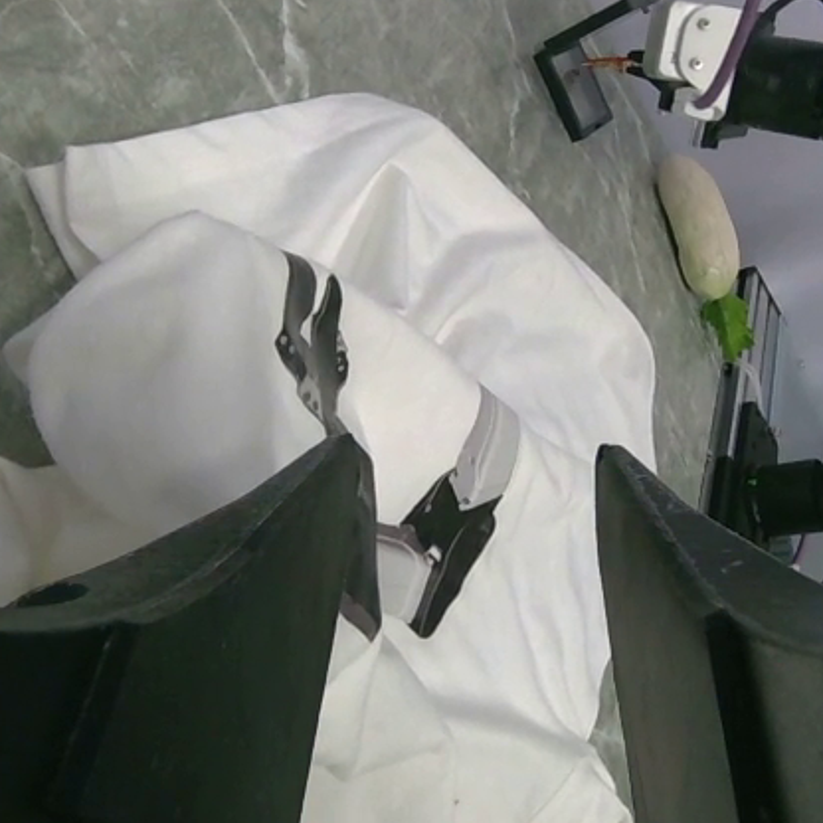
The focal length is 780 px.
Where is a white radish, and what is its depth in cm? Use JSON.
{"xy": [703, 232], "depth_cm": 66.4}
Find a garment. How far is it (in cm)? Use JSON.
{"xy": [167, 400], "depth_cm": 18.9}
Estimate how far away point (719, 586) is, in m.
0.08
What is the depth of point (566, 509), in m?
0.44
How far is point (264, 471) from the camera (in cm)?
20.4
